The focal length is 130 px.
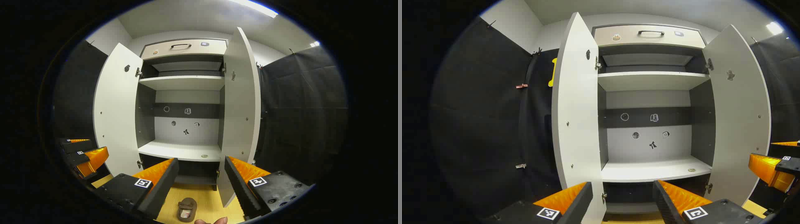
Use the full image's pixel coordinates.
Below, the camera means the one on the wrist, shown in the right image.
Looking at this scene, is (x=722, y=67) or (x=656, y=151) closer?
(x=722, y=67)

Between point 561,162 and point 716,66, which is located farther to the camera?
point 716,66

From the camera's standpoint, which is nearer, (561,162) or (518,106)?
(561,162)

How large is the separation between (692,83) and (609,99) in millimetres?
458

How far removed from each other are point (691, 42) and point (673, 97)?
0.372 metres

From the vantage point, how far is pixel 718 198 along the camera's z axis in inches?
8.65

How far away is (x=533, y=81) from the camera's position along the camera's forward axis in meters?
1.022

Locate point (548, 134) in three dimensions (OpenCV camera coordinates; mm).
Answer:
(-428, 194, 971)

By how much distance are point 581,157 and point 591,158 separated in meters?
0.081

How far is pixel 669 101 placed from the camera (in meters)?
0.664

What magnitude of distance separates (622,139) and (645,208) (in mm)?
439

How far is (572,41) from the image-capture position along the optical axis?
269mm

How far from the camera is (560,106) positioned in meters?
0.232

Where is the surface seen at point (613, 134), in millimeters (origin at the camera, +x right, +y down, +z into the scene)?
(66, 144, 721)

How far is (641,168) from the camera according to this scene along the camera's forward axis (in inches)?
19.94

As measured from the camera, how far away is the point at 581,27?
0.317 meters

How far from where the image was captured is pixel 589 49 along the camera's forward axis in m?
0.398
